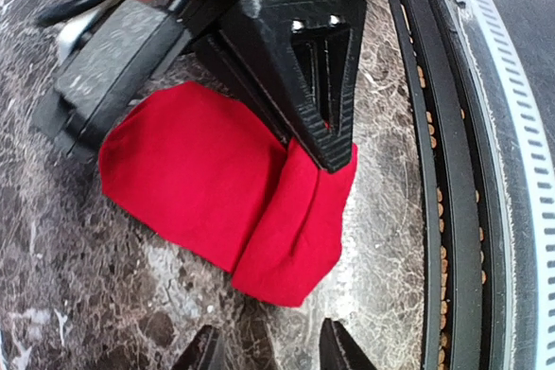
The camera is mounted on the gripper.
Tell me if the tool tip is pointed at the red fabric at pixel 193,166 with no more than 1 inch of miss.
No.

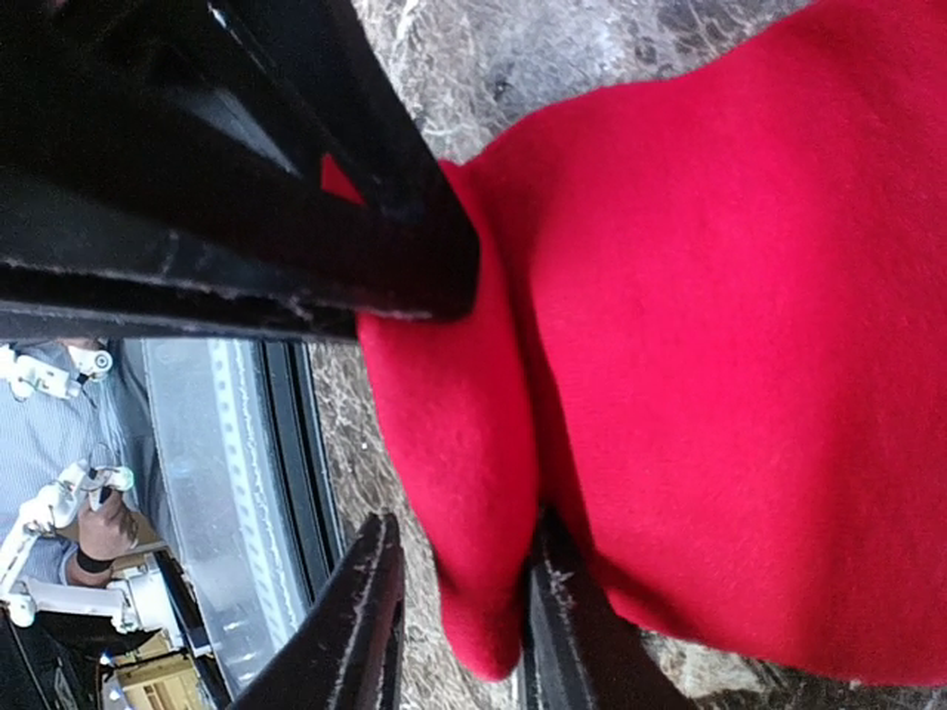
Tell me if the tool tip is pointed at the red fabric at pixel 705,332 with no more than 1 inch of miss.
No.

